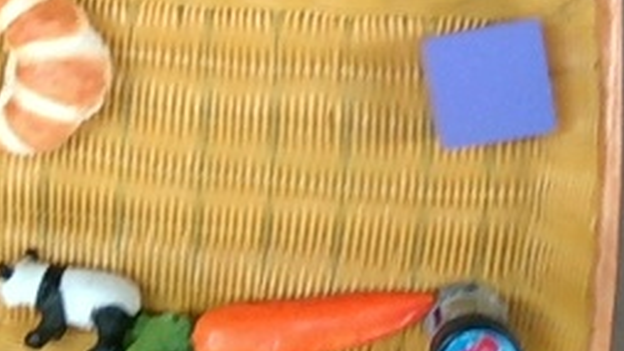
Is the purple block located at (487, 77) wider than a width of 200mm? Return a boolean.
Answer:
false
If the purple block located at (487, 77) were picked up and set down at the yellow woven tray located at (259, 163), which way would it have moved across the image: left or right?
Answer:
left
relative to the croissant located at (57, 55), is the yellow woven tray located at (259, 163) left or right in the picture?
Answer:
right
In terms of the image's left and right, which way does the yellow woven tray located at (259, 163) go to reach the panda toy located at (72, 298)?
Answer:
left
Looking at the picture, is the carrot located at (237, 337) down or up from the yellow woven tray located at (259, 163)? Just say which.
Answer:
down
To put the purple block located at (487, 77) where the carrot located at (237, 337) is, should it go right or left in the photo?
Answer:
left
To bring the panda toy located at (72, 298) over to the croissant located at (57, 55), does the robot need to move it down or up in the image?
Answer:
up
